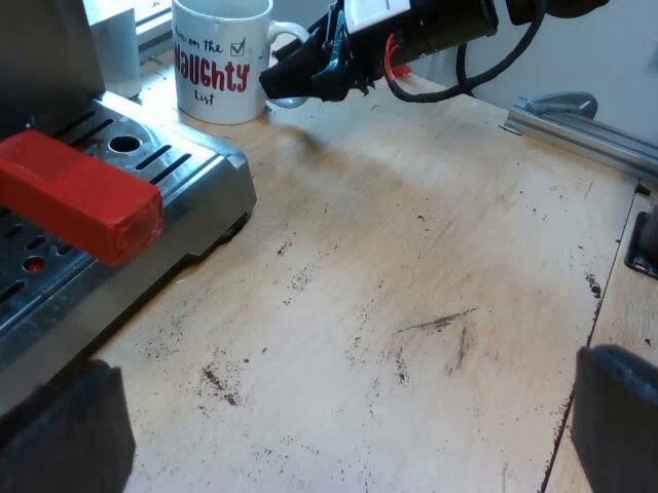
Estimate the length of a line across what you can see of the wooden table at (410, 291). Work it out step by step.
Actual span ≈ 31.2 cm
Opposite edges: (162, 291), (601, 291)
Apparent span = 601 − 162 = 439 px
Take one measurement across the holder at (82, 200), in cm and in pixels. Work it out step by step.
Actual span ≈ 2.5 cm
Opposite edges: (57, 238), (94, 157)
Apparent span = √((94 − 57)² + (238 − 157)²) = 89 px
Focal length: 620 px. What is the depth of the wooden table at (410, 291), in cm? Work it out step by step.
Depth = focal length × actual span ÷ apparent span = 620 × 31.2 ÷ 439 = 44.1 cm
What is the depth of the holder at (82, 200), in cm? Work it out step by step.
Depth = focal length × actual span ÷ apparent span = 620 × 2.5 ÷ 89 = 17.4 cm
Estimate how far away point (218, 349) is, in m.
0.372
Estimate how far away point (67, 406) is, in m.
0.099
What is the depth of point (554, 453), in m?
0.357
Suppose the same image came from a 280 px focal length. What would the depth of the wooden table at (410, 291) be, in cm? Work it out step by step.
Depth = focal length × actual span ÷ apparent span = 280 × 31.2 ÷ 439 = 19.9 cm
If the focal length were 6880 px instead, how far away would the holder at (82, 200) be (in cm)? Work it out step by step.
Depth = focal length × actual span ÷ apparent span = 6880 × 2.5 ÷ 89 = 193.3 cm
